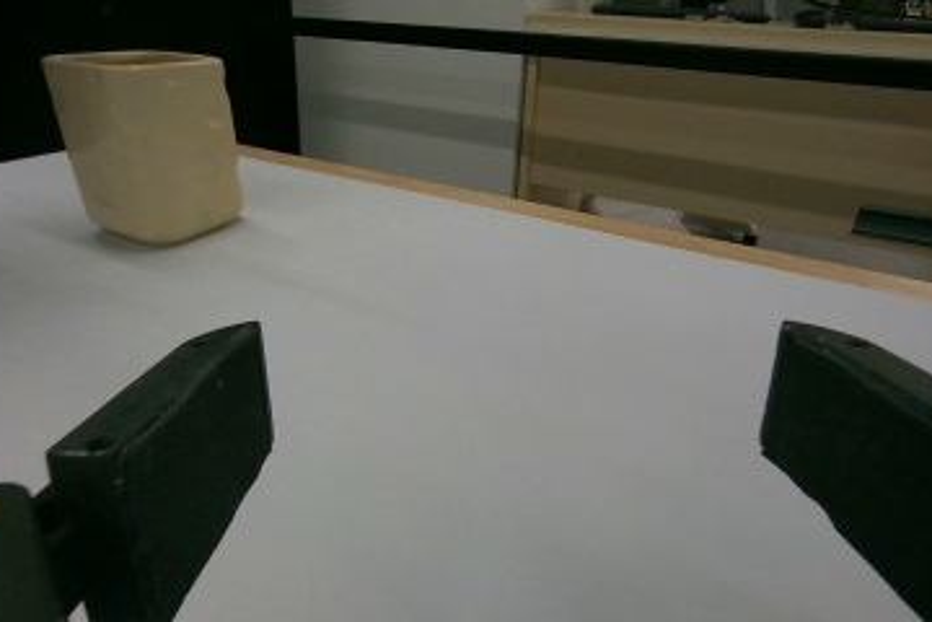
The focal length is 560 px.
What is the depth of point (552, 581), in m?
0.166
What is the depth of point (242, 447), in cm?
8.7
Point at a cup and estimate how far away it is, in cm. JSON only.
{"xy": [148, 143], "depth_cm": 33.2}
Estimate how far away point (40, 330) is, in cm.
27.3
